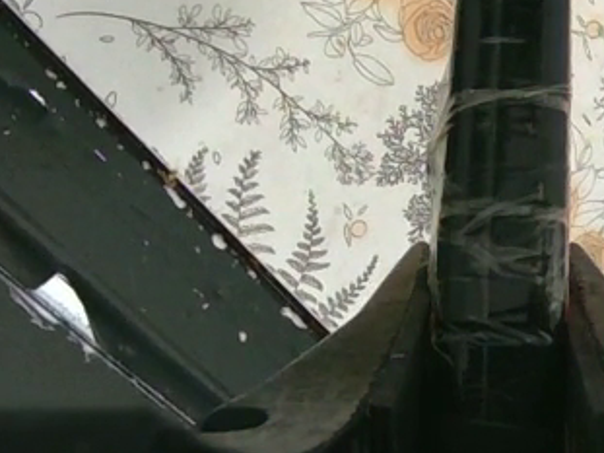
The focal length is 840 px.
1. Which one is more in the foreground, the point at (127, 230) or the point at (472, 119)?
point at (472, 119)
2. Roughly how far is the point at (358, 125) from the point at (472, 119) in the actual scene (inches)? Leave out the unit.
9.2
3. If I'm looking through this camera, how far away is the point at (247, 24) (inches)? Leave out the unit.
12.7
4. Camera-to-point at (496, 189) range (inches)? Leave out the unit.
4.3
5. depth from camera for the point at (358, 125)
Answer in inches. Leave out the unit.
13.7
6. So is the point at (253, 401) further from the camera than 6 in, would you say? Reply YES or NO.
NO
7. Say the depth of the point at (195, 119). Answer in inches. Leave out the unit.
12.9
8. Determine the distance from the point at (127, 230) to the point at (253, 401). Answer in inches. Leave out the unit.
10.2
